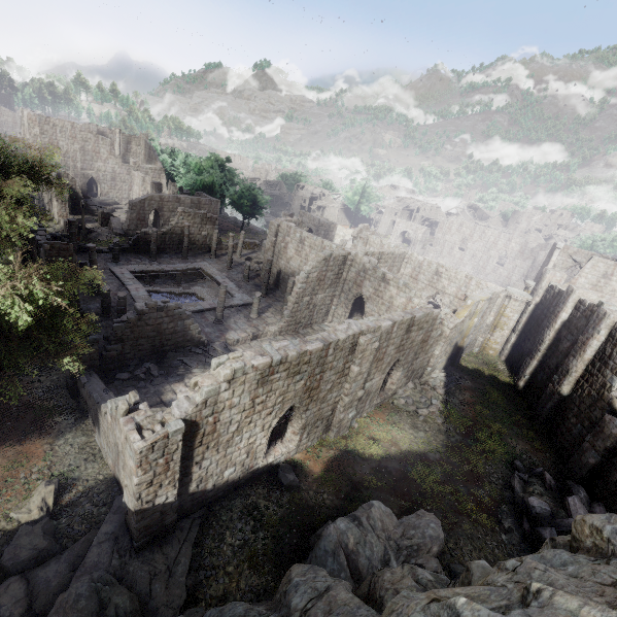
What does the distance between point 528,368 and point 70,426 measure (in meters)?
29.5

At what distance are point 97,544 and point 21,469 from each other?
549 centimetres

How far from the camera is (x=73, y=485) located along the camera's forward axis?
42.4ft

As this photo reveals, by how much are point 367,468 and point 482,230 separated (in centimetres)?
6315

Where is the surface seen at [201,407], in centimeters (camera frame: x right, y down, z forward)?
(-327, 301, 1001)

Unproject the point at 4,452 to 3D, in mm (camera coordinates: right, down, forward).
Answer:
(-12802, 6065, 13694)

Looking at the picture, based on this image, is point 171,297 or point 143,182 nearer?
point 171,297

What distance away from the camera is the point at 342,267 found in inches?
1099

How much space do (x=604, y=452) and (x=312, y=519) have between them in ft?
47.9

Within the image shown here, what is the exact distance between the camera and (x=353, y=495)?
14.7 metres

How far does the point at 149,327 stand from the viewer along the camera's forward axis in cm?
1854

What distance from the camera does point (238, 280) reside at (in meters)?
34.7

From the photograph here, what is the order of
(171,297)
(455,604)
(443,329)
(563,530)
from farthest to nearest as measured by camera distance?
1. (171,297)
2. (443,329)
3. (563,530)
4. (455,604)

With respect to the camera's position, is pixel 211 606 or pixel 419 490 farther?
pixel 419 490

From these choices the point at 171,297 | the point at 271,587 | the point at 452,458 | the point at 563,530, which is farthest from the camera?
the point at 171,297

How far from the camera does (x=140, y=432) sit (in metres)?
9.37

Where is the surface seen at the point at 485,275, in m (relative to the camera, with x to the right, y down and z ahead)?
(35.11, -6.58, 65.90)

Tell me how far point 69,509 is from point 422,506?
14.3m

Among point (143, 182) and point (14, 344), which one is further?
point (143, 182)

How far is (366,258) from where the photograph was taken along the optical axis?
26761 millimetres

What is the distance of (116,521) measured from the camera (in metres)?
11.5

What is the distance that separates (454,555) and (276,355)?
10.7 metres

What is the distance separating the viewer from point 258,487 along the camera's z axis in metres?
14.3
